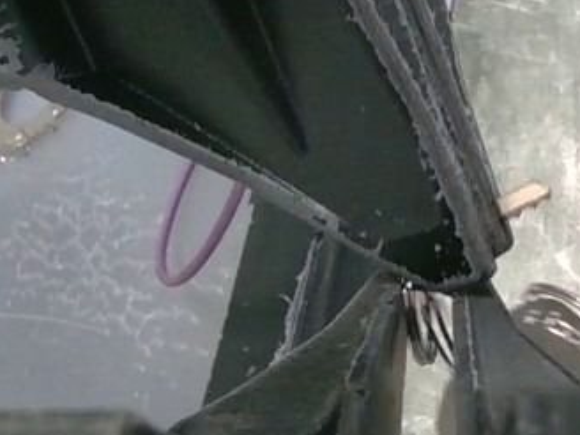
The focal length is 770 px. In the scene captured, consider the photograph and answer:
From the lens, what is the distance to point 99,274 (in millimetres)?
596

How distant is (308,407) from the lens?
82 mm

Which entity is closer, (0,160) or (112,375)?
(112,375)

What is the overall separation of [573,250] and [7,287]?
1.506 feet

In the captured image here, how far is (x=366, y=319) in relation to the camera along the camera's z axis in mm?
113

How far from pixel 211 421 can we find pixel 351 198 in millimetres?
56

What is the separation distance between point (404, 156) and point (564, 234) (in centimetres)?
29.0

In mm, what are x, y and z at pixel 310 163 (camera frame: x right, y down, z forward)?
(4, -9, 129)

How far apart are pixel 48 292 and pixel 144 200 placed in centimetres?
10.2

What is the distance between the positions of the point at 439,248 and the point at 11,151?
0.674 meters

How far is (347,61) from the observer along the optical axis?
12.0 centimetres

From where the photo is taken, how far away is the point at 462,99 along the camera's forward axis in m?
0.127

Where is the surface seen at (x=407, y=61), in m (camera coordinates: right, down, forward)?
(0.018, -0.025, 0.119)

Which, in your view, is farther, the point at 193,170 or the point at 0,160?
the point at 0,160

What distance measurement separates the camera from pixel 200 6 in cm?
12.1

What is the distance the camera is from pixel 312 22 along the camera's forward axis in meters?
0.120

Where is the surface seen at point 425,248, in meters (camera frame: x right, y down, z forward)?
(0.022, 0.005, 0.125)

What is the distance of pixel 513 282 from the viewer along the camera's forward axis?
39.0cm

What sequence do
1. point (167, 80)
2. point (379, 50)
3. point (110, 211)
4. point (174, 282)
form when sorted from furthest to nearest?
point (110, 211) → point (174, 282) → point (167, 80) → point (379, 50)

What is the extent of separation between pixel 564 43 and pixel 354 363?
38.5 centimetres

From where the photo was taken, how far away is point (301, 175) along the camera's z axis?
13.1 cm

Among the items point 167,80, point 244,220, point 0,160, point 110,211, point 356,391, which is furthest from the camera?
point 0,160

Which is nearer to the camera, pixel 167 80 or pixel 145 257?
pixel 167 80
